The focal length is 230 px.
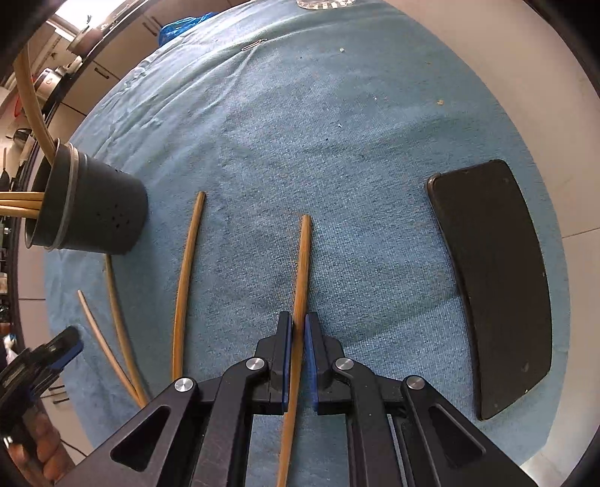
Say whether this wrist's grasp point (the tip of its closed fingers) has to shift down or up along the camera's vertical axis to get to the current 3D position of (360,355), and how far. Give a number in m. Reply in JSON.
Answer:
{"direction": "down", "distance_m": 0.021}

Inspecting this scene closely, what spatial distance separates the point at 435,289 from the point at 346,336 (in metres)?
0.06

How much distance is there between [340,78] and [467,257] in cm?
16.2

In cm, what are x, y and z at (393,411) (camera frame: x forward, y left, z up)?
(6.2, -3.4, -5.3)

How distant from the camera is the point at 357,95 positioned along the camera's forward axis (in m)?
0.14

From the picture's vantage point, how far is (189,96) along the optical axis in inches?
6.96

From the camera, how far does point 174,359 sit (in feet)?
0.48

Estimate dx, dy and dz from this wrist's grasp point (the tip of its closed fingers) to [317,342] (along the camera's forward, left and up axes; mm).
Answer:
(-35, -8, 1)

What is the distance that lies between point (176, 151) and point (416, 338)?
23.7cm

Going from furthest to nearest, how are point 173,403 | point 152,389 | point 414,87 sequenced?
point 152,389 > point 414,87 > point 173,403

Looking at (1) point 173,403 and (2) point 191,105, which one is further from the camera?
(2) point 191,105

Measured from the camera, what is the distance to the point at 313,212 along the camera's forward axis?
5.45 inches

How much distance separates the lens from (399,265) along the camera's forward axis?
12.4 centimetres

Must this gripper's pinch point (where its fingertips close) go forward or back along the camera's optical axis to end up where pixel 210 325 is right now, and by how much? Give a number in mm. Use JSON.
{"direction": "forward", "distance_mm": 20}

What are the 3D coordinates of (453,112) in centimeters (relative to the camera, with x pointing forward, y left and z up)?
(11.8, -12.0, 11.2)

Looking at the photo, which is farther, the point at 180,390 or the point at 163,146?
the point at 163,146

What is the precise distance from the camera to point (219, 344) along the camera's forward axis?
14.6 centimetres

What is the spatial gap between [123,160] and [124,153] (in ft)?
0.04

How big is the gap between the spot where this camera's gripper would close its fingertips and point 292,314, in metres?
0.008

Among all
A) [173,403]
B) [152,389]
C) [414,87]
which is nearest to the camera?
[173,403]

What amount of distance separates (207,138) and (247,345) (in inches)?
6.53

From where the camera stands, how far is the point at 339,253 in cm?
13.3

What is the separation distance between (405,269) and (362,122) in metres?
0.10

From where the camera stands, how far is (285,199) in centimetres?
14.3

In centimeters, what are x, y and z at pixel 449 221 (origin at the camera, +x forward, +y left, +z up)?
(11.1, -8.9, 2.2)

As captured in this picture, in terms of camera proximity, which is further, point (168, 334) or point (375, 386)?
point (168, 334)

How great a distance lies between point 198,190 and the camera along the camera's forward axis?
0.527 feet
